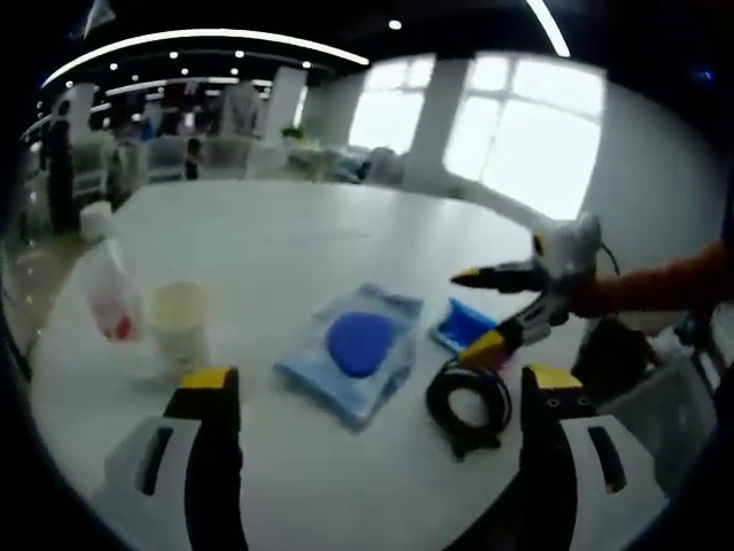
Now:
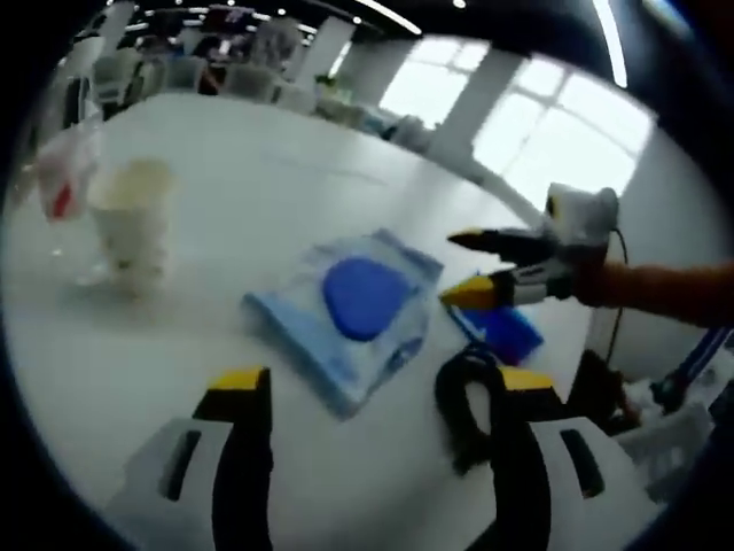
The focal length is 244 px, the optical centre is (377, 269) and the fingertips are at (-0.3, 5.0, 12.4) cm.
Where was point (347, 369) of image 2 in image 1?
[355, 398]
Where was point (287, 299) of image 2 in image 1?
[303, 358]
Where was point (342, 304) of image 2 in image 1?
[344, 353]
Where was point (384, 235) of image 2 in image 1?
[368, 289]
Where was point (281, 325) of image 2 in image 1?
[302, 377]
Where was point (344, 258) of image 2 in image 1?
[339, 316]
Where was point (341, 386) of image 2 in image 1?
[351, 410]
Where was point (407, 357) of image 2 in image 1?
[400, 382]
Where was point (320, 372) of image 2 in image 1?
[335, 403]
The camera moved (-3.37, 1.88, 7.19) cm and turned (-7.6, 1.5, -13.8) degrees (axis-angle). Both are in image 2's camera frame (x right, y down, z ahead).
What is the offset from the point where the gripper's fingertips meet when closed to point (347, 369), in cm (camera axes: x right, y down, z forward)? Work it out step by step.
In image 1: (355, 398)
Lens distortion: too large to triangulate
Estimated depth ≈ 16.2 cm
Right of the camera ≈ -2.1 cm
Down from the camera ≈ 7.1 cm
From the fingertips = (right, down, depth) - fingertips = (-2.1, 7.1, 16.2) - (-0.3, 5.0, 12.4) = (-1.8, 2.1, 3.8) cm
If I closed now, would that point be between the fingertips? no
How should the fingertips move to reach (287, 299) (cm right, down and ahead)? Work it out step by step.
In image 1: (303, 358)
Lens distortion: small
With the camera's turn undone = (303, 358) rotated by (7.6, -1.5, 13.8) degrees = (284, 304)
Parallax in y = 304 - 299 = 5 px, too small to triangulate
Estimated depth ≈ 17.5 cm
Right of the camera ≈ -6.8 cm
Down from the camera ≈ 2.2 cm
From the fingertips = (right, down, depth) - fingertips = (-6.8, 2.2, 17.5) - (-0.3, 5.0, 12.4) = (-6.5, -2.8, 5.1) cm
If I closed now, would that point be between the fingertips? no
